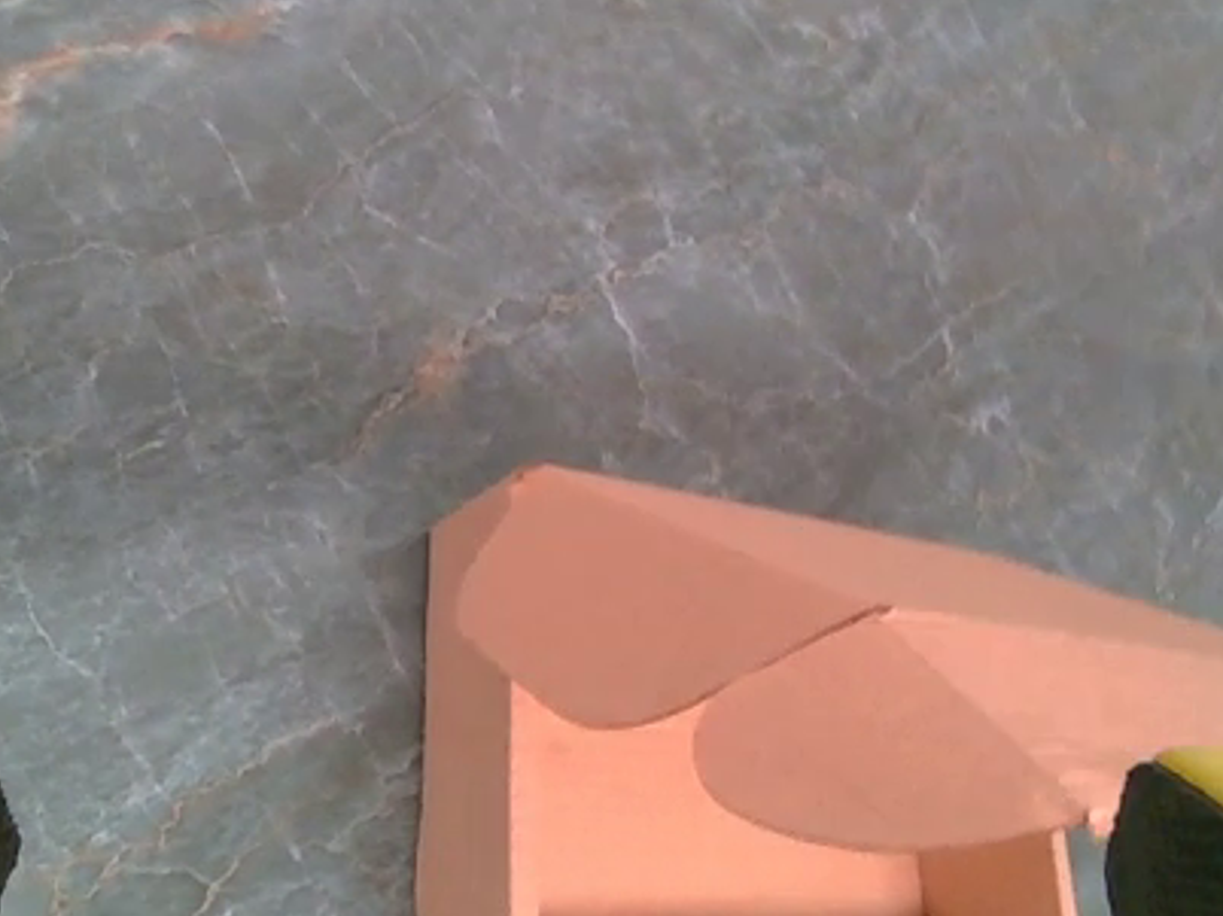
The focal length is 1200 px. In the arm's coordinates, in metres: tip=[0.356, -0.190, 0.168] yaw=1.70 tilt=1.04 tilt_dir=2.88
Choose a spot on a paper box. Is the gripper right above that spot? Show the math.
Paper box: pixel (765, 765)
Spot straight below the gripper: (87, 893)
Gap right in the image ≈ 0.060 m
Gap up in the image ≈ 0.012 m
Image right, in the arm's axes = (cos(yaw), sin(yaw)) = (cos(1.70), sin(1.70)) = (-0.129, 0.992)
Image up, in the arm's axes = (-sin(yaw), cos(yaw)) = (-0.992, -0.129)
Move = gap right × image right + gap up × image up = 0.060 × (-0.129, 0.992) + 0.012 × (-0.992, -0.129) = (-0.020, 0.058) m
Goal = tip + move = (0.356, -0.190) + (-0.020, 0.058) = (0.336, -0.132) m
Distance to move = √((-0.020)² + 0.058²) = 0.061 m
Lined up (within 0.02 m)? 0.061 ≥ 0.02, so no
